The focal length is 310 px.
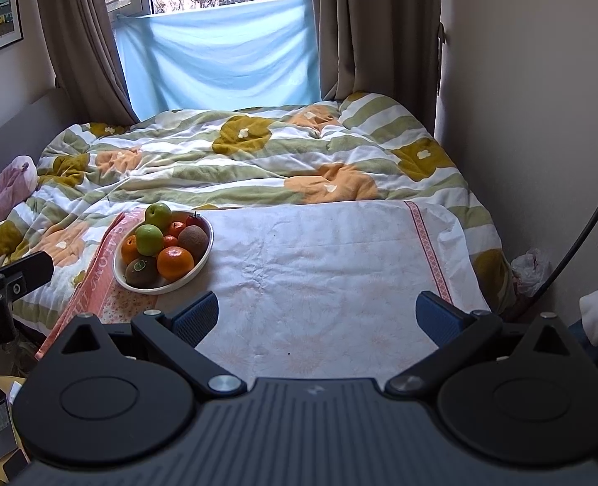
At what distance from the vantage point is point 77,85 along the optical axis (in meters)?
1.26

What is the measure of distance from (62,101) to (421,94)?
2.01 metres

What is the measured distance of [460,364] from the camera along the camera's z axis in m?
0.06

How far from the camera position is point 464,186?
814 millimetres

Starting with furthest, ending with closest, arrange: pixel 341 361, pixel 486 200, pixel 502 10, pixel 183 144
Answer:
pixel 183 144, pixel 486 200, pixel 502 10, pixel 341 361

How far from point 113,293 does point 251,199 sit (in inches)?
20.92

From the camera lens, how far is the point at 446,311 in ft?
0.34

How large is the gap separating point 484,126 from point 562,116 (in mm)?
456

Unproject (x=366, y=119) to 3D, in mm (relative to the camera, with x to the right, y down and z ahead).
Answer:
(280, -515, 1204)

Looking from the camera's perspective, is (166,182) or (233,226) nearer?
(233,226)

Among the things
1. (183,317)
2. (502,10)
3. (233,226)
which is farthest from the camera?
(502,10)

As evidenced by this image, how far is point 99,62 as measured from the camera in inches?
47.23

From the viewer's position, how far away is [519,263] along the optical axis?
2.527 feet

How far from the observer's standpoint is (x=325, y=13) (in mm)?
1087

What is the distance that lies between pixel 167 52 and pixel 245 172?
104.8cm

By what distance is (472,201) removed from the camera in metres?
0.79

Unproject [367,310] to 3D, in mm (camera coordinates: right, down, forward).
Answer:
(97, 98, 430)

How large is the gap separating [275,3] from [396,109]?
85.7cm

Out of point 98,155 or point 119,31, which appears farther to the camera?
point 119,31

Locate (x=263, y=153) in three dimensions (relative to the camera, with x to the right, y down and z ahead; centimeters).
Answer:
(-12.9, -31.6, 106.5)

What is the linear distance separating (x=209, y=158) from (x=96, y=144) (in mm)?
696

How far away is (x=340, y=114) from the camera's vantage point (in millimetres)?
1327
